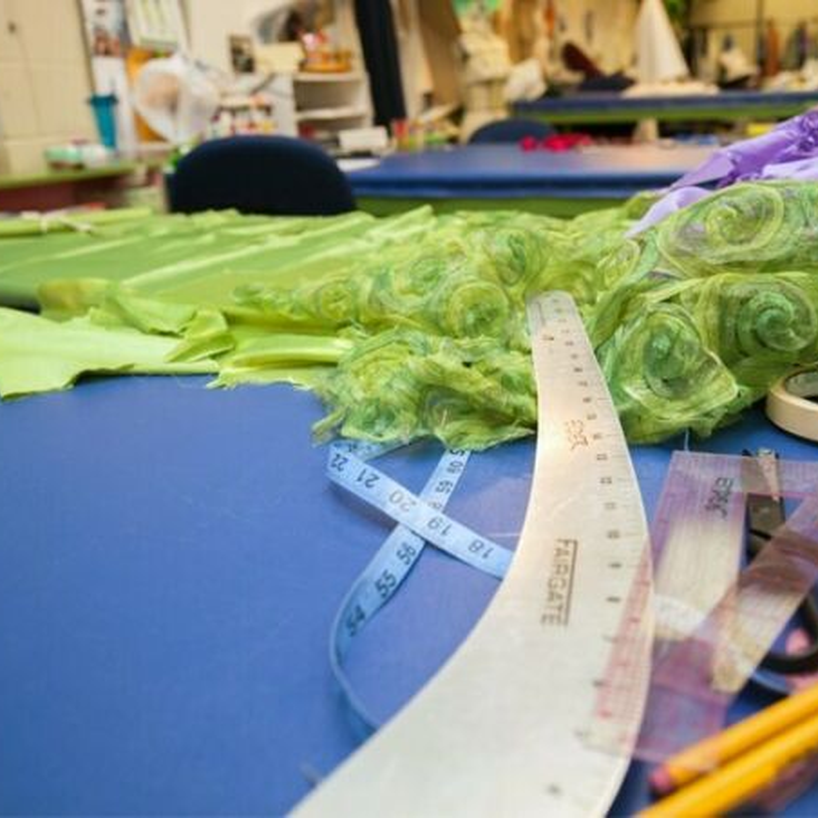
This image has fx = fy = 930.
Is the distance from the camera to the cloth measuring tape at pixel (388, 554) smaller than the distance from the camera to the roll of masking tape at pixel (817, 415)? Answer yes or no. Yes
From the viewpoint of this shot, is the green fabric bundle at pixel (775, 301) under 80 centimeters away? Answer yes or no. Yes
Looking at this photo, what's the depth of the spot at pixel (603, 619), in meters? 0.401 meters
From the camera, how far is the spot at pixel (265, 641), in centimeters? 43.0 centimeters
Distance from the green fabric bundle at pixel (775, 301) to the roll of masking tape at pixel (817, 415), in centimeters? 7.6 centimeters
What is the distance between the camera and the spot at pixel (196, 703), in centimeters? 39.7 centimeters
